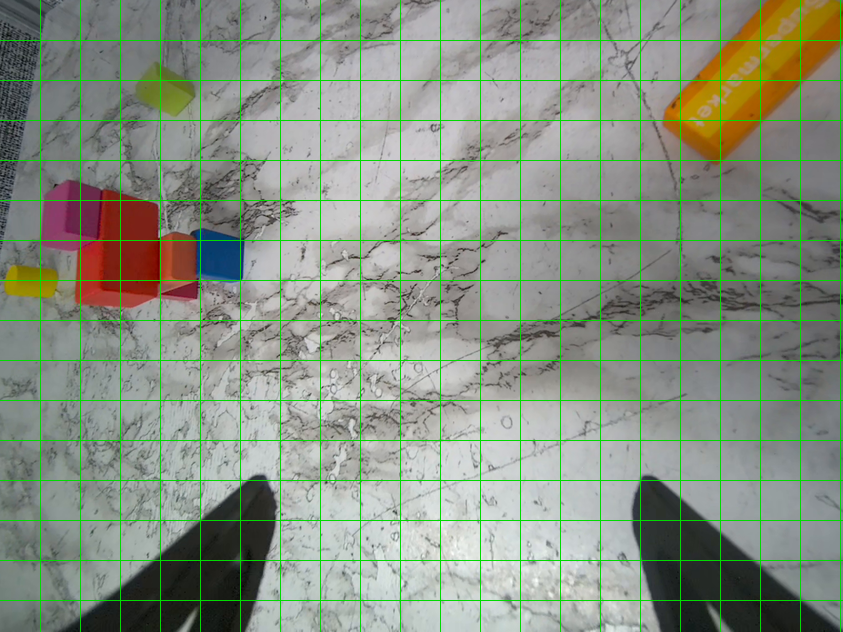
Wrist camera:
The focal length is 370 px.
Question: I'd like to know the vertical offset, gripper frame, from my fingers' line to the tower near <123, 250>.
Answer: Moving 0.6 cm up aligns it.

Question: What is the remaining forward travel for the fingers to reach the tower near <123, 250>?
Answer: The tower near <123, 250>: 14.8 cm.

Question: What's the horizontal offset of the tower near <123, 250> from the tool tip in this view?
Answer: 19.6 cm to the left, approximately.

